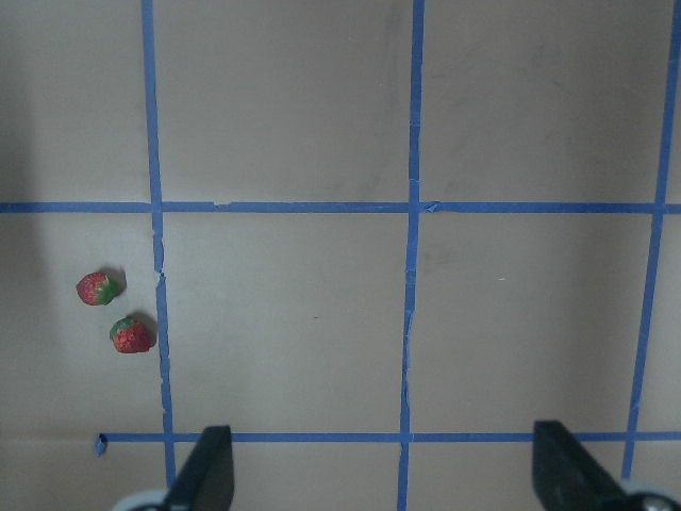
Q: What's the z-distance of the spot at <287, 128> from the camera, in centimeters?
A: 45.7 centimeters.
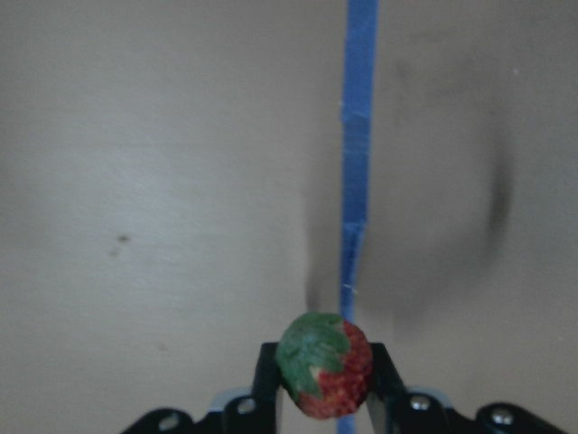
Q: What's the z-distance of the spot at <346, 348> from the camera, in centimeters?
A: 12.5 centimeters.
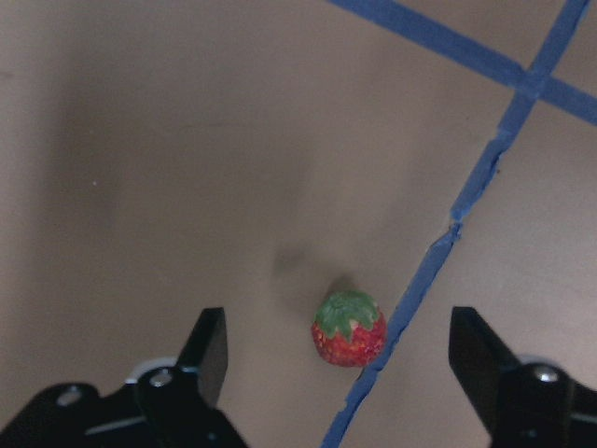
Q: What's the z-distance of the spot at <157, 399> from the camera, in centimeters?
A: 9.6 centimeters.
